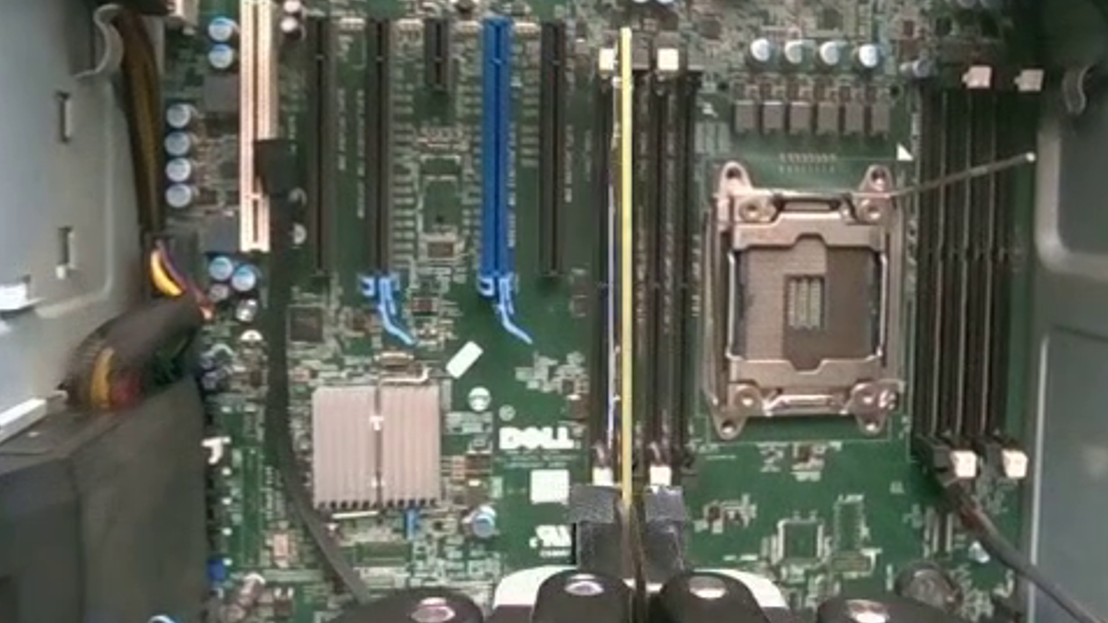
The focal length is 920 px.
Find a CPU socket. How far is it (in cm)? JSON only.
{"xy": [800, 263], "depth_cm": 34.0}
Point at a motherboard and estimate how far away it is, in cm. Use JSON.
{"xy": [744, 333], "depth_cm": 33.9}
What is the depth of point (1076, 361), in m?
0.33
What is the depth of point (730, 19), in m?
0.34
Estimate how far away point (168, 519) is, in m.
0.27
